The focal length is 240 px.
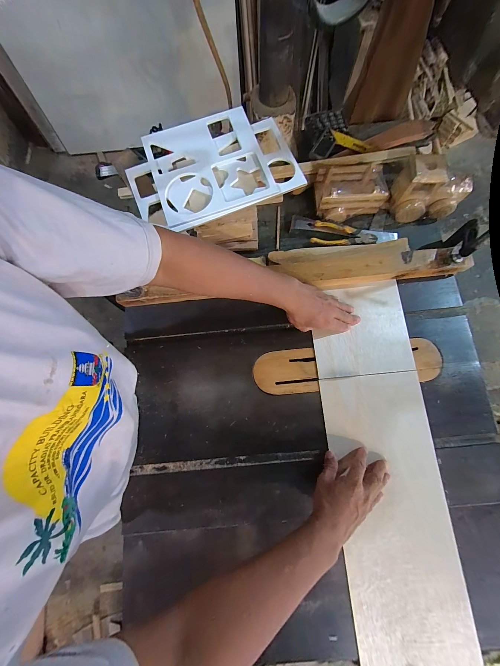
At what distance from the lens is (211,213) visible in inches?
16.83

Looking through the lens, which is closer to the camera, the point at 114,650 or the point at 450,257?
the point at 114,650

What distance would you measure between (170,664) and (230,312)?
49.1 cm

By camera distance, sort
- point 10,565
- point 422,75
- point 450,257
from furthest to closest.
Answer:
point 422,75 → point 450,257 → point 10,565

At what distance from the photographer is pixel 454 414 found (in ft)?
1.628

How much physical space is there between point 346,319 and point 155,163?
0.483 metres

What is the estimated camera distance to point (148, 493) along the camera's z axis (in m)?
0.487

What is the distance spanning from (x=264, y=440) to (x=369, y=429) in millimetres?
214

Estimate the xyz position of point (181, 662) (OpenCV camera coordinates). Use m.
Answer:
(-0.073, 0.349, 0.259)

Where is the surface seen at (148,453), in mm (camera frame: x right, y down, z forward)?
(-205, 245, 494)

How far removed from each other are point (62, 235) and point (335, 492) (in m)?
0.514

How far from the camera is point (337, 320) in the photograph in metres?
0.495

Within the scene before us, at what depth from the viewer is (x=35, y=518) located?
0.641 ft

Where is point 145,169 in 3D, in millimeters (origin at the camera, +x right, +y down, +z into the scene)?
(-196, -307, 458)

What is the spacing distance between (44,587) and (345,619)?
506mm

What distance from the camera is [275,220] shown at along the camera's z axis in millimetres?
591

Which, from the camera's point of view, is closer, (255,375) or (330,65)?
(255,375)

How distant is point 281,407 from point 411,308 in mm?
364

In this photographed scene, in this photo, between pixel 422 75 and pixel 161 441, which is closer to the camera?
pixel 161 441

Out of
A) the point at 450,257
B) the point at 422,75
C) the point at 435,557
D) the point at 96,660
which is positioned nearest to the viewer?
the point at 96,660

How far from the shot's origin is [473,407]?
19.51 inches

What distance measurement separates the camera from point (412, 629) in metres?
0.426

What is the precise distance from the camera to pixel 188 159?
18.10 inches
